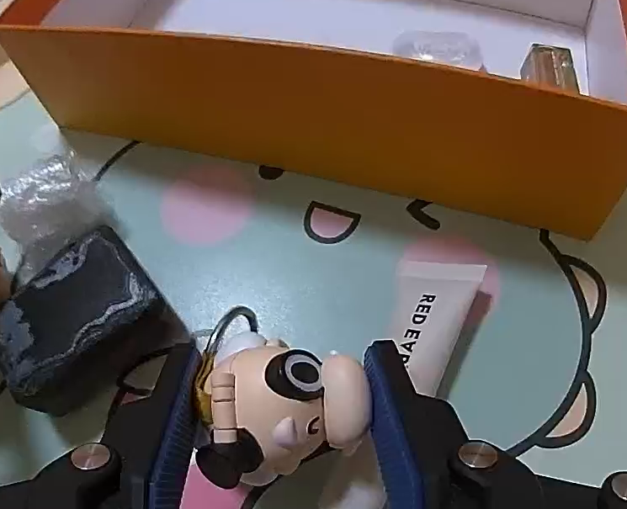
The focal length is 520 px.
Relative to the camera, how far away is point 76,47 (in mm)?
163

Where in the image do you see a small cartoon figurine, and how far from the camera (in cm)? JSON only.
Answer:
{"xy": [292, 401], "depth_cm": 10.5}

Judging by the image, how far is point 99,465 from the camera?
0.074 metres

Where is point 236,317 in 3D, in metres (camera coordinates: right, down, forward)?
(-0.025, 0.021, 0.169)

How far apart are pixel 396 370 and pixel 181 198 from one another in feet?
0.399

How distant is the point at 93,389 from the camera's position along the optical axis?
0.504ft

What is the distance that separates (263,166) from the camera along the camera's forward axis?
198 mm

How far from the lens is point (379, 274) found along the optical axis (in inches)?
6.80

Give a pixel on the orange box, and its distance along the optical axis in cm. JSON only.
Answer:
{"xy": [326, 107], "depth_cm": 15.5}

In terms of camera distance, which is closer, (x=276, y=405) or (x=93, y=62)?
(x=276, y=405)

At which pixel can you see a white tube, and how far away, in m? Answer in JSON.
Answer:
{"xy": [435, 317], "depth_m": 0.153}

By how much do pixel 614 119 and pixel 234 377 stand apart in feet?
0.382

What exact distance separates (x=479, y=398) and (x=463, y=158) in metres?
0.074

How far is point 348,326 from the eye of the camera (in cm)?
16.5

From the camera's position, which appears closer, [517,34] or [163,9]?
[517,34]

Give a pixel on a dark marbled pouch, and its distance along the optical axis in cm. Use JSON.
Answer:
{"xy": [82, 317], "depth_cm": 14.1}

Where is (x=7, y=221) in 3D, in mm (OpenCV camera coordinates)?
(-112, -11, 166)

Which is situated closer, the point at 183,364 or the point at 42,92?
the point at 183,364

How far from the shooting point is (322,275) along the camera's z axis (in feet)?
0.572

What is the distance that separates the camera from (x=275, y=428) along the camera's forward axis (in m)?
0.103

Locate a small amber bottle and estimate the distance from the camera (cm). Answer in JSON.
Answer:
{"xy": [553, 69], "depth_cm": 19.3}

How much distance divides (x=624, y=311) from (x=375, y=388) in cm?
10.9
